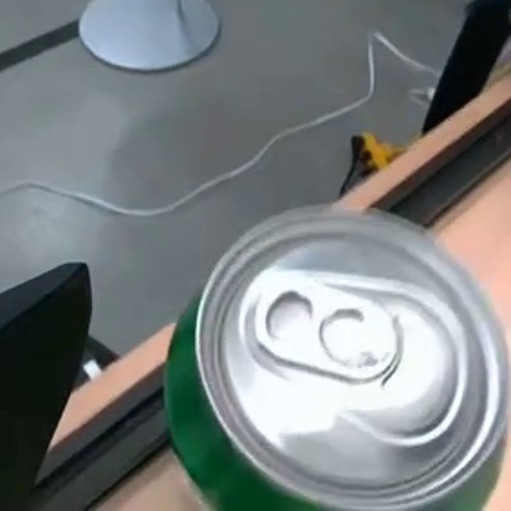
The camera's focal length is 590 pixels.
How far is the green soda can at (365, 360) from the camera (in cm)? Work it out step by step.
Physical size: about 5.8 cm
Endpoints: (168, 360), (506, 360)
Size in the image = 506 - 168 = 338 px
Distance from the camera = focal length * physical size / size in the image = 590 * 5.8 / 338 = 10.1 cm
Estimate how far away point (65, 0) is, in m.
1.81
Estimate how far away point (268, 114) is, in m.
1.53
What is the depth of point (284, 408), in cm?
9.2
